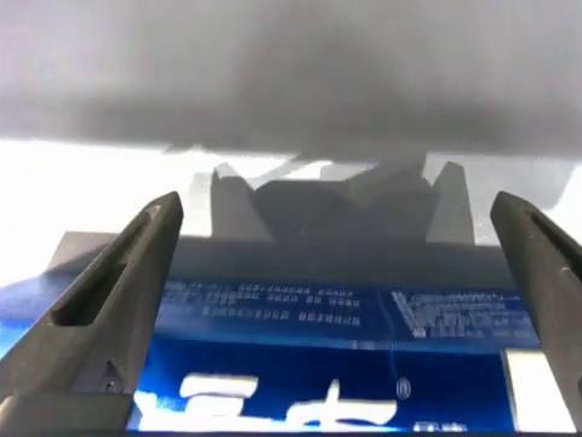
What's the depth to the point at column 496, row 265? 153 millimetres
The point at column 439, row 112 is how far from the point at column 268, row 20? 75 millimetres
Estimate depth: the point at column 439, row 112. 151 millimetres
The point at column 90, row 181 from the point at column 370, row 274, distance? 120 millimetres
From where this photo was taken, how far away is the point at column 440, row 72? 150 millimetres
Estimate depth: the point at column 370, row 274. 160 millimetres
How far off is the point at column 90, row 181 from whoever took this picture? 166 millimetres
